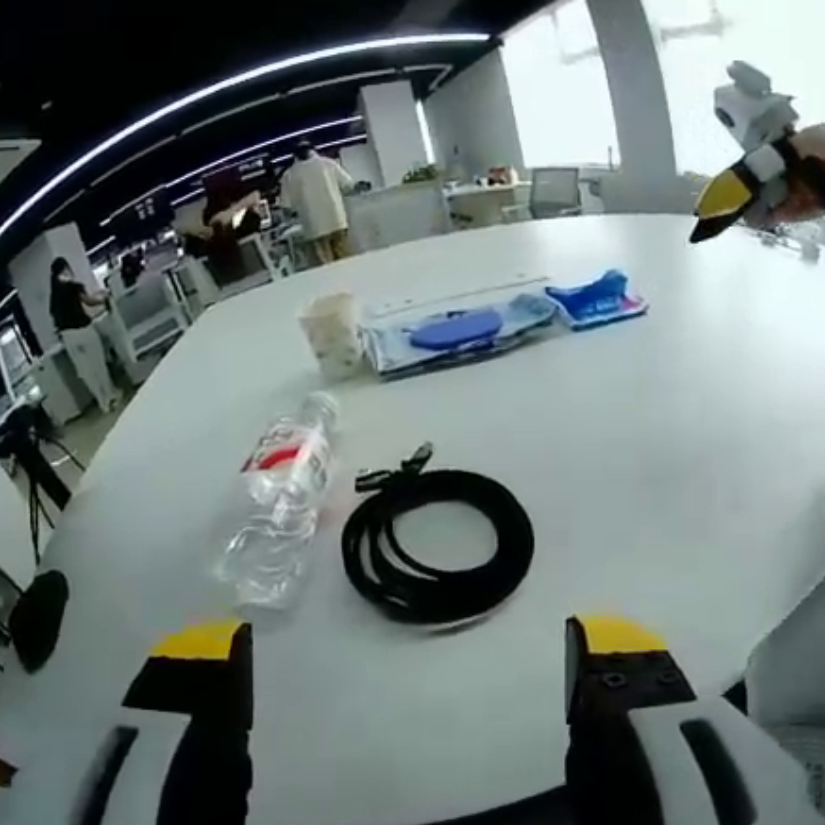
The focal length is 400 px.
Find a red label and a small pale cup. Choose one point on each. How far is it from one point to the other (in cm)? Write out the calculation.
Red label: at (287, 455), depth ≈ 24.1 cm
Small pale cup: at (333, 333), depth ≈ 38.2 cm
Offset across the image ≈ 12.0 cm
Depth offset = 38.2 - 24.1 = 14.1 cm
Straight-line distance = √(offset across the image² + depth offset²) = √(12.0² + 14.1²) = 18.5 cm
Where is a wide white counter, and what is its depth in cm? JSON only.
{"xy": [680, 454], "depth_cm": 23.7}
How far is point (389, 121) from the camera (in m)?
4.332
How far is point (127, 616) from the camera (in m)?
0.224
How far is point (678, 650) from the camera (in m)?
0.142
